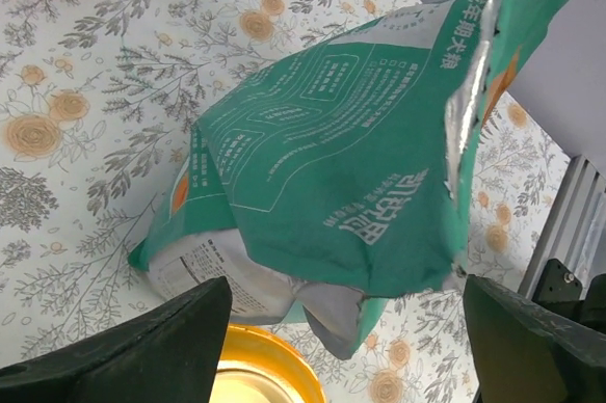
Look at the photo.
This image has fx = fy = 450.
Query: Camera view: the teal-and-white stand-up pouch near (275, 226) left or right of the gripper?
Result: Pretty sure it's left.
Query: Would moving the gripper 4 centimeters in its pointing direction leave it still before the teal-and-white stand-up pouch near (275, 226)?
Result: No
